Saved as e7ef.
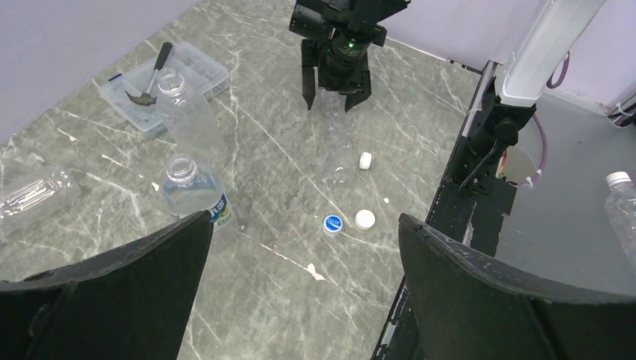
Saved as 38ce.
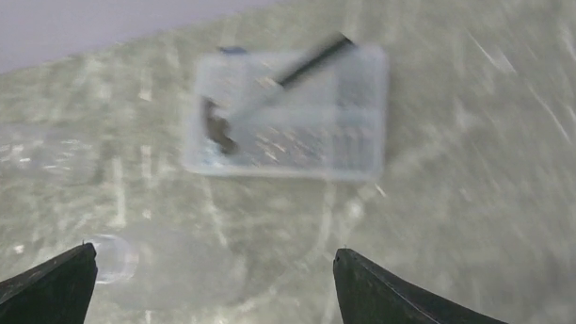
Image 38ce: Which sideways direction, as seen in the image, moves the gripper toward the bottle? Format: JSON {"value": "left"}
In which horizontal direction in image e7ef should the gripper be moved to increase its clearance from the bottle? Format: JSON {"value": "right"}
